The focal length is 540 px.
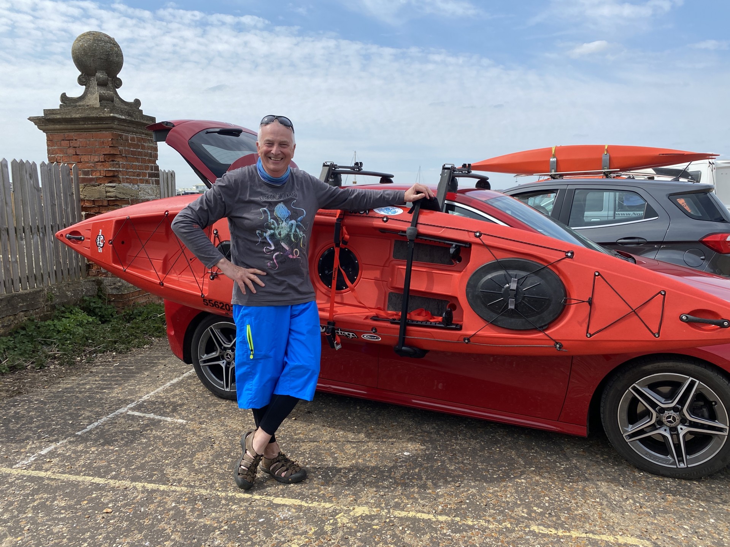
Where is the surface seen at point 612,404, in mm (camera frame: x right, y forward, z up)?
(1457, 3188, -772)

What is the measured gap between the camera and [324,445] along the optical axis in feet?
11.9

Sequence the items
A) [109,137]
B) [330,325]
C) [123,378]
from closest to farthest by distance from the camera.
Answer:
1. [330,325]
2. [123,378]
3. [109,137]

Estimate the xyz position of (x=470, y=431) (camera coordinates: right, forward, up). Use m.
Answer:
(0.74, 3.80, -1.11)

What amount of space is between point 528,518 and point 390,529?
2.38 ft

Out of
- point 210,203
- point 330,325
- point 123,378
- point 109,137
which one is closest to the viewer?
point 210,203

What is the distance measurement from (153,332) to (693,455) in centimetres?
566

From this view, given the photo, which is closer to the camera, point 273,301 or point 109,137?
point 273,301

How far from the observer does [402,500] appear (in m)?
2.98

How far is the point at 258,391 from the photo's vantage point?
3051 mm

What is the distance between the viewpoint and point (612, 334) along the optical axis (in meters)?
2.93

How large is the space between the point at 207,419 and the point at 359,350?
50.7 inches

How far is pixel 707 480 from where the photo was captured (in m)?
3.16

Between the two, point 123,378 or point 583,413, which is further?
point 123,378

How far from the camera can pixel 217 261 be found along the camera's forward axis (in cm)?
294

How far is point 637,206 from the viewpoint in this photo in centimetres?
547

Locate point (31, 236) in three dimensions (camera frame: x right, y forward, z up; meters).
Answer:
(-3.83, 6.22, 0.43)

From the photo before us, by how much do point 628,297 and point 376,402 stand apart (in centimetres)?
211

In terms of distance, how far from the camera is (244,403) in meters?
3.08

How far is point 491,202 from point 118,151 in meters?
5.39

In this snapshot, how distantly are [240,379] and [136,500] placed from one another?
0.86 meters

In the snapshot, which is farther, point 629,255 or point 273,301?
point 629,255

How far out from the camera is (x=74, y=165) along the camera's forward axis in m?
6.89
